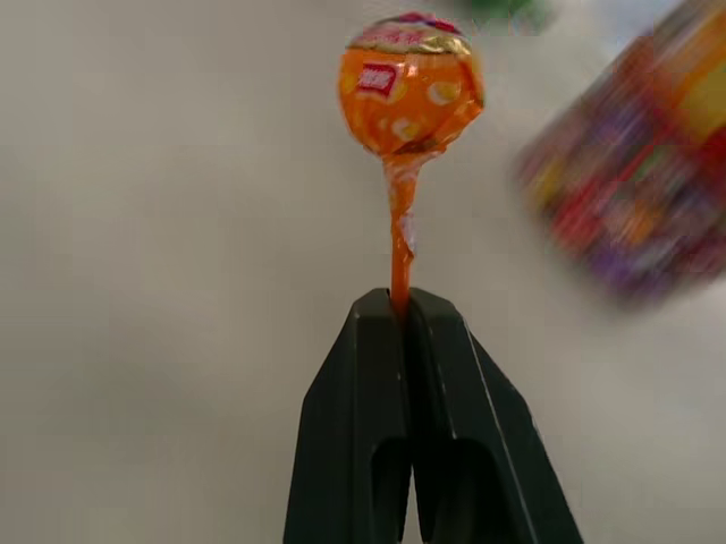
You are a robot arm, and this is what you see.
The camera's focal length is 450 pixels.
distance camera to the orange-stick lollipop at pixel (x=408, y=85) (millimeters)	93
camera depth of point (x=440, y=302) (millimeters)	82
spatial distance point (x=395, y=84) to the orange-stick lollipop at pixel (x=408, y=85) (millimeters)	3
